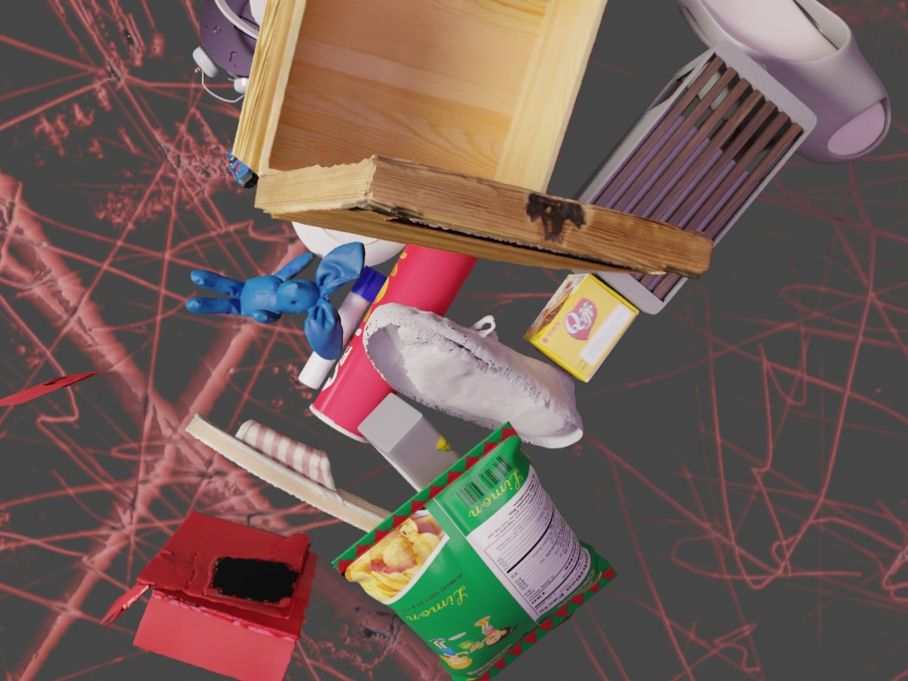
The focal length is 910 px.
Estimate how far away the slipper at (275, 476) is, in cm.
88.7
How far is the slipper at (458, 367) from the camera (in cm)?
86.2
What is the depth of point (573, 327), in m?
0.849
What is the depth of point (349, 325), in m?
0.905
